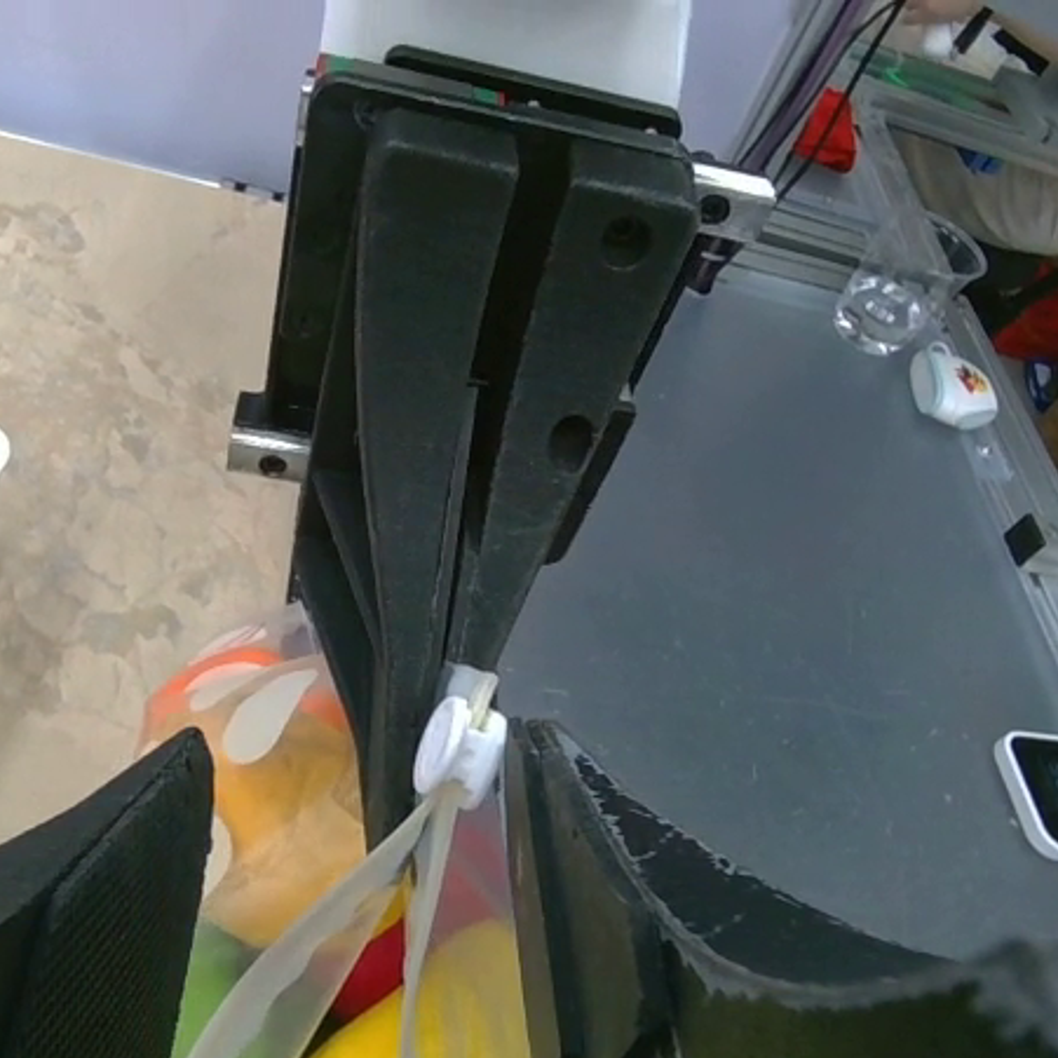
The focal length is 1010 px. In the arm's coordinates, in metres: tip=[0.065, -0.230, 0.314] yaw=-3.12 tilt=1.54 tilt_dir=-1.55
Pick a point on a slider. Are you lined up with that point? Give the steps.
Slider: pixel (456, 751)
Where the gripper would land if lowered straight down: below the image
Gap right in the image ≈ 0.014 m
Gap up in the image ≈ 0.001 m
Image right, in the arm's axes = (cos(yaw), sin(yaw)) = (cos(-3.12), sin(-3.12)) = (-1.000, -0.022)
Image up, in the arm's axes = (-sin(yaw), cos(yaw)) = (0.022, -1.000)
Move = gap right × image right + gap up × image up = 0.014 × (-1.000, -0.022) + 0.001 × (0.022, -1.000) = (-0.014, -0.001) m
Goal = tip + move = (0.065, -0.230) + (-0.014, -0.001) = (0.051, -0.231) m
Distance to move = √((-0.014)² + (-0.001)²) = 0.014 m
Lined up (within 0.02 m)? 0.014 < 0.02, so yes
